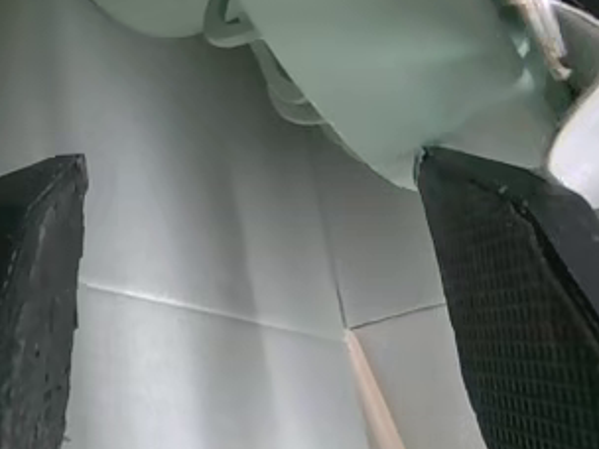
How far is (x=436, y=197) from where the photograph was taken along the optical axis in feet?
0.33

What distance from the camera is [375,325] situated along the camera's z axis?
0.665 feet

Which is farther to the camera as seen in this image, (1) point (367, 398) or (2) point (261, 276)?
(1) point (367, 398)

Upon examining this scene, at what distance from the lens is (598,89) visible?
0.08 meters

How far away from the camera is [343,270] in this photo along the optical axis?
0.20 m

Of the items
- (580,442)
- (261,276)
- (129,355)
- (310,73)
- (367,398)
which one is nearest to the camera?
(580,442)

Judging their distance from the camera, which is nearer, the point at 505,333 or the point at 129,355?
the point at 505,333

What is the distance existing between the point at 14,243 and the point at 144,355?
0.06 m

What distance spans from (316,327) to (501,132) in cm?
10.3

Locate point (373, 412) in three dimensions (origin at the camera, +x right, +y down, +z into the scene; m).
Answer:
(0.018, 0.046, 0.201)

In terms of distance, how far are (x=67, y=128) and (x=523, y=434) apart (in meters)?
0.08

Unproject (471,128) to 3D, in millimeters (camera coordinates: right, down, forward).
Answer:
(20, -12, 94)

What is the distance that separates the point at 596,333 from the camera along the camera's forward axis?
0.07 meters

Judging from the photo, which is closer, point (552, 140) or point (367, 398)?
point (552, 140)

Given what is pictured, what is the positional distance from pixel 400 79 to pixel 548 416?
1.50 inches

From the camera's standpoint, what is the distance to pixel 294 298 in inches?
7.21

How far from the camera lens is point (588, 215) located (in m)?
0.08

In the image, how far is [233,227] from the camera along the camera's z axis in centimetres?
16.7

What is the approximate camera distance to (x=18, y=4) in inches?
4.81

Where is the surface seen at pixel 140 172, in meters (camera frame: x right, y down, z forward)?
(-0.030, -0.010, 0.142)

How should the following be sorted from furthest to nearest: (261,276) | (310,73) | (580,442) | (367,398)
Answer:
(367,398)
(261,276)
(310,73)
(580,442)
